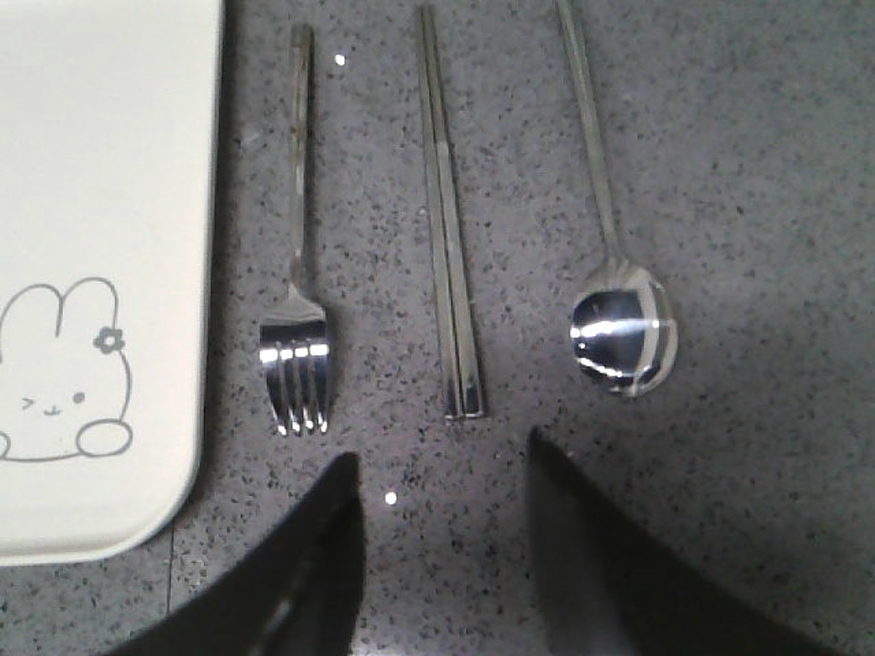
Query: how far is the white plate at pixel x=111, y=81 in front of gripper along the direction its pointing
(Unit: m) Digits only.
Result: 0.218
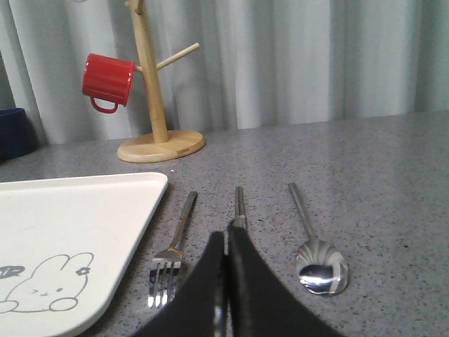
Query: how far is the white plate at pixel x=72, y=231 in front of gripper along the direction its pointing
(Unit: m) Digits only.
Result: 0.208
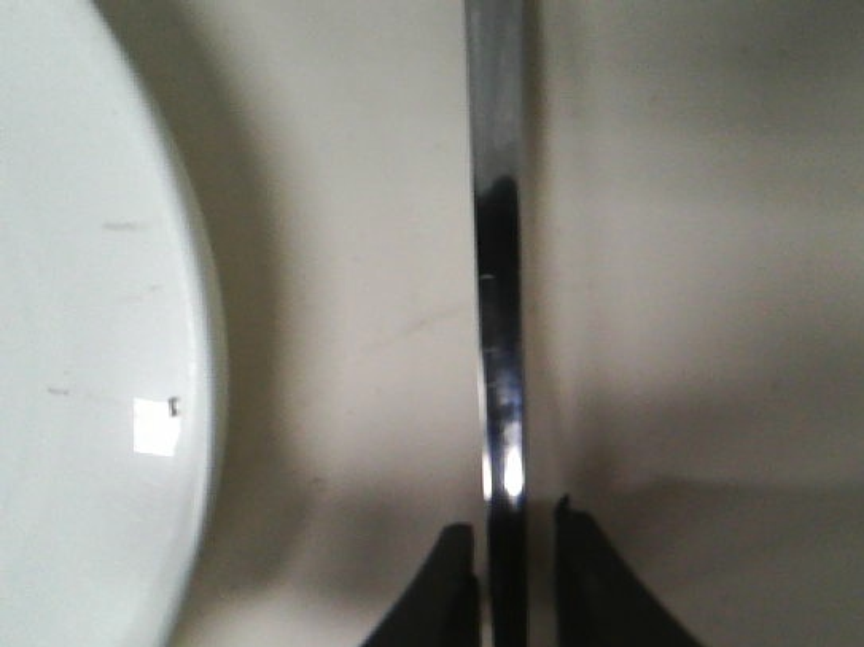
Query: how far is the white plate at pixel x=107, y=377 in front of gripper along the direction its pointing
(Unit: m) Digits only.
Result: 0.026
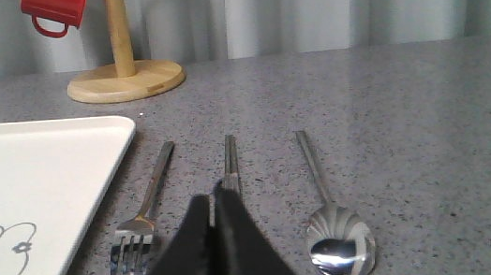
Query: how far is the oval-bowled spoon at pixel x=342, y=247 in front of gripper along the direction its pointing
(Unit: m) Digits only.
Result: 0.111
